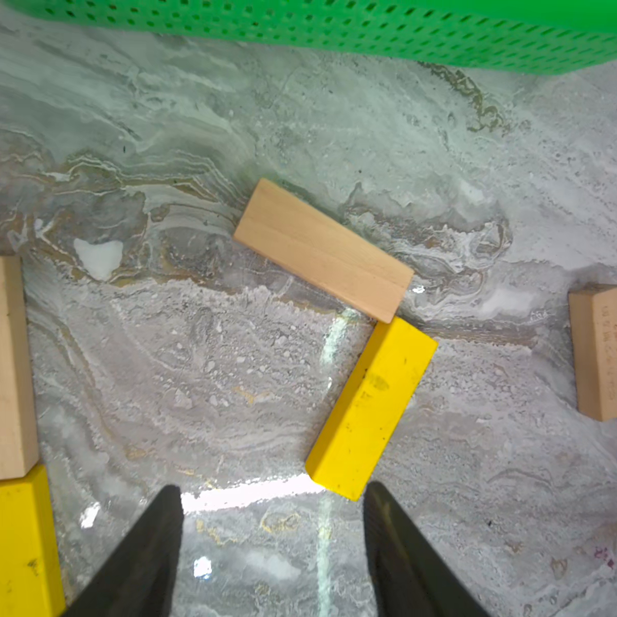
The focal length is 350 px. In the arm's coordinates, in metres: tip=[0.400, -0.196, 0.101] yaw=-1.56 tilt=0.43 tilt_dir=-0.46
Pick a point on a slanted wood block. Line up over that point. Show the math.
Slanted wood block: at (323, 251)
Going straight down, the gripper lands at: (240, 391)
Offset right in the image ~ 0.039 m
Offset up in the image ~ 0.067 m
Image right, in the arm's axes = (cos(yaw), sin(yaw)) = (cos(-1.56), sin(-1.56)) = (0.011, -1.000)
Image up, in the arm's axes = (-sin(yaw), cos(yaw)) = (1.000, 0.011)
Move = offset right * image right + offset up * image up = 0.039 * (0.011, -1.000) + 0.067 * (1.000, 0.011) = (0.067, -0.038) m
Goal = tip + move = (0.400, -0.196) + (0.067, -0.038) = (0.467, -0.234) m
Distance to move = sqrt(0.067**2 + (-0.038)**2) = 0.077 m
Lined up before the move (within 0.02 m)? 0.077 >= 0.02, so no
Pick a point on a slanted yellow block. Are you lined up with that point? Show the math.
Slanted yellow block: at (371, 409)
Going straight down, the gripper lands at: (240, 391)
Offset right in the image ~ 0.067 m
Offset up in the image ~ -0.009 m
Image right, in the arm's axes = (cos(yaw), sin(yaw)) = (cos(-1.56), sin(-1.56)) = (0.011, -1.000)
Image up, in the arm's axes = (-sin(yaw), cos(yaw)) = (1.000, 0.011)
Move = offset right * image right + offset up * image up = 0.067 * (0.011, -1.000) + (-0.009) * (1.000, 0.011) = (-0.008, -0.067) m
Goal = tip + move = (0.400, -0.196) + (-0.008, -0.067) = (0.392, -0.263) m
Distance to move = sqrt((-0.008)**2 + (-0.067)**2) = 0.067 m
Lined up (within 0.02 m)? 0.067 >= 0.02, so no
